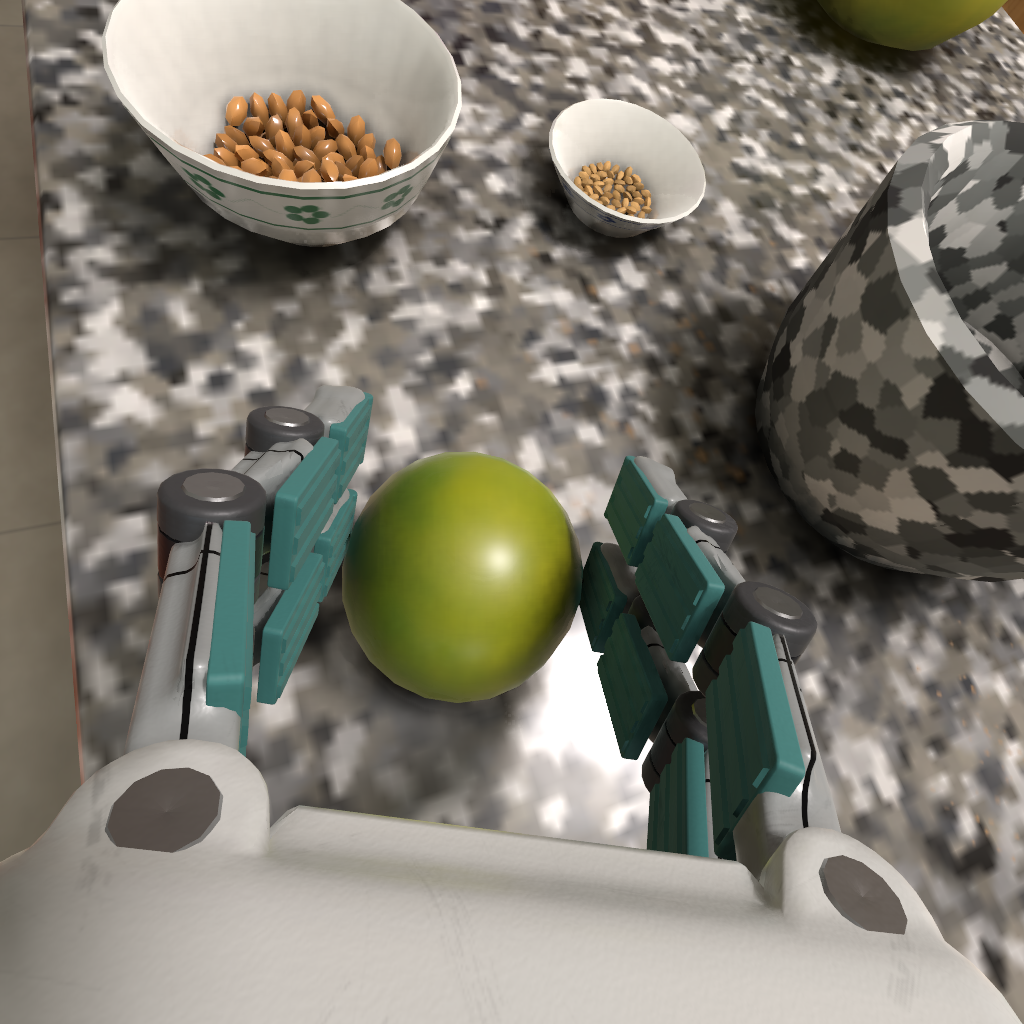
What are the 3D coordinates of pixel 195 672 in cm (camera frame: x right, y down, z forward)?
(-3.3, 1.7, 6.0)

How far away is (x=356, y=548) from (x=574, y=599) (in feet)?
0.200

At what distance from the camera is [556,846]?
0.055 meters

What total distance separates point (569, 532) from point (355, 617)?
6.2 centimetres

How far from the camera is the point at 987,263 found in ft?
0.792

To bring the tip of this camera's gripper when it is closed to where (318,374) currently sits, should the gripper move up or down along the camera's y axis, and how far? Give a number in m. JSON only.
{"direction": "up", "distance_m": 0.057}

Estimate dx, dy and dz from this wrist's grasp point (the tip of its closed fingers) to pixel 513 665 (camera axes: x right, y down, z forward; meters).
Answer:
(0.008, 0.034, 0.002)

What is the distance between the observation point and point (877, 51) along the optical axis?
0.396 meters

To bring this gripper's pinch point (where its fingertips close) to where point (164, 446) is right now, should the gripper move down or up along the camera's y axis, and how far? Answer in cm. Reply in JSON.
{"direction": "up", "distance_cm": 2.8}

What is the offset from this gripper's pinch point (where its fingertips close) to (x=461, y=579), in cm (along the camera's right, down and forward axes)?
(-0.5, 1.1, -0.8)

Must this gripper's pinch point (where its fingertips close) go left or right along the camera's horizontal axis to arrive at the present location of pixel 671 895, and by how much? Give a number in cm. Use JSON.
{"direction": "right", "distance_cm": 2.2}

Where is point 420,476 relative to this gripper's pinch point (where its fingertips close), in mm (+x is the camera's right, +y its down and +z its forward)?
(-17, -15, 6)

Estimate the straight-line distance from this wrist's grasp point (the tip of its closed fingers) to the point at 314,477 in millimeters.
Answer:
55

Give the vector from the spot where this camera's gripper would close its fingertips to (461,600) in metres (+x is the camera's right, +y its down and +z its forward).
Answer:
(-0.005, 0.016, -0.008)

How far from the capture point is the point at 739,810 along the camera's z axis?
2.93 inches

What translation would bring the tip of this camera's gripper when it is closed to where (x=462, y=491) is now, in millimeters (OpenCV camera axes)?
(-5, -11, 1)

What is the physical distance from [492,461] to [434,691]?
2.51 inches

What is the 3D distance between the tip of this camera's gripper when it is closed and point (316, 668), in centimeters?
7.7

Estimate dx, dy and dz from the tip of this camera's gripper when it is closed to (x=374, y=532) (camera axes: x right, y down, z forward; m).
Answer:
(-0.028, 0.000, 0.002)

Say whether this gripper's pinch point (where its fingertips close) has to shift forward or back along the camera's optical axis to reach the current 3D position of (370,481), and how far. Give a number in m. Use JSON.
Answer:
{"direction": "forward", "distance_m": 0.060}
